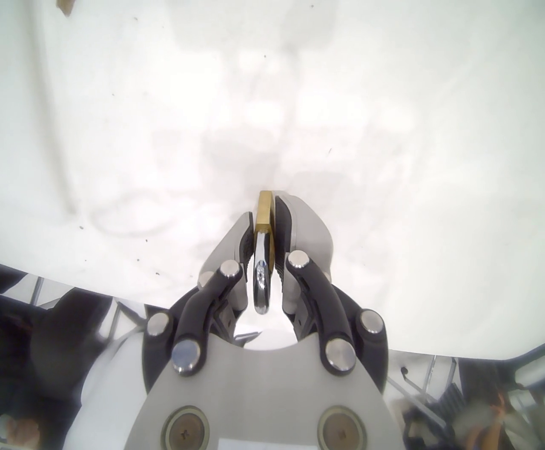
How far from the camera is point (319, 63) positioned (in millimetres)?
88

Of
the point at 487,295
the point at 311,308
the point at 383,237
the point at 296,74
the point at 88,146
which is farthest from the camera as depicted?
the point at 487,295

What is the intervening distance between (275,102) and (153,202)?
102 millimetres

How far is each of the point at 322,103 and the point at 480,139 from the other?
0.088 meters

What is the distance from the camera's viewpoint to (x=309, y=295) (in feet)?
0.241

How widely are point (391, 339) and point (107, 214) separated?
318 millimetres

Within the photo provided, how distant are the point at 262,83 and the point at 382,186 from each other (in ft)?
0.290

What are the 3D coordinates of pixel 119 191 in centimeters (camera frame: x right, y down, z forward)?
(-10.1, -1.7, 13.4)

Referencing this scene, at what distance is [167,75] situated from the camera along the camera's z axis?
94 mm

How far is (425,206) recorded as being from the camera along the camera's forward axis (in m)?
0.128

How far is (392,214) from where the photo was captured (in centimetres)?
13.4

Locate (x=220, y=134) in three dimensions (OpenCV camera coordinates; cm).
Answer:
(-2.6, -4.4, 10.9)

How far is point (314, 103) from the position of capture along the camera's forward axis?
9.8cm

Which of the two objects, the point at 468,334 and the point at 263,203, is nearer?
the point at 263,203

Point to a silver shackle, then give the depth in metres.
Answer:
(264, 212), 0.111 metres

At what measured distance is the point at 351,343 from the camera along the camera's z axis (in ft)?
0.197

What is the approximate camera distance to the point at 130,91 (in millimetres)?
98

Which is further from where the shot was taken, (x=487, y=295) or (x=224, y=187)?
(x=487, y=295)
